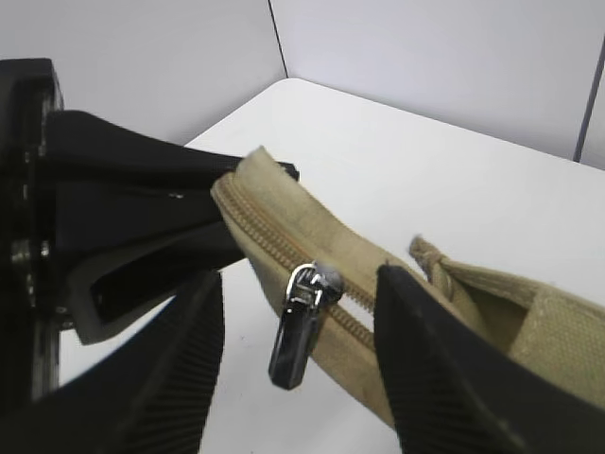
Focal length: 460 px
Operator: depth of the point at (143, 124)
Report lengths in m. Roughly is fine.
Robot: 0.68
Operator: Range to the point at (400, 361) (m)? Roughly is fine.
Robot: 0.10
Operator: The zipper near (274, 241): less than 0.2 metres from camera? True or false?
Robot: True
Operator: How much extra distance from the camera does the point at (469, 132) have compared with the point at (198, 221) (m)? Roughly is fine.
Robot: 0.37
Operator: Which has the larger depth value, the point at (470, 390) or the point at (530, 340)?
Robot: point at (530, 340)
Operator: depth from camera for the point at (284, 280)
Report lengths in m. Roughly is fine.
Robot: 0.13
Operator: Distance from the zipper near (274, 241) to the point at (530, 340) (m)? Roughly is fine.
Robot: 0.08
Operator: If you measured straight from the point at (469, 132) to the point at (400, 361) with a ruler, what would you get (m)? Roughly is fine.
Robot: 0.46
